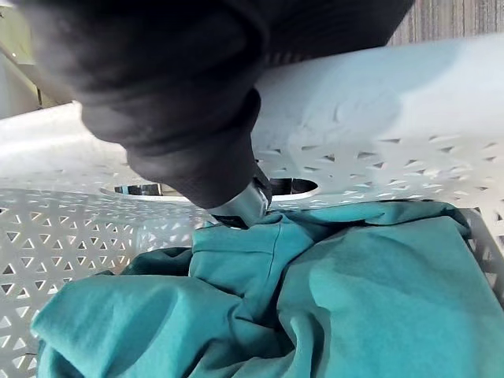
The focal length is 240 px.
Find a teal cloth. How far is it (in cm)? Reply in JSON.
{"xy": [363, 290], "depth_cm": 9.7}
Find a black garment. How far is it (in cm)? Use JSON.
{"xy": [161, 74], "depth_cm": 3.8}
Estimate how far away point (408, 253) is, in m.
0.106
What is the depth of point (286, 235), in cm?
14.3
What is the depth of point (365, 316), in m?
0.091
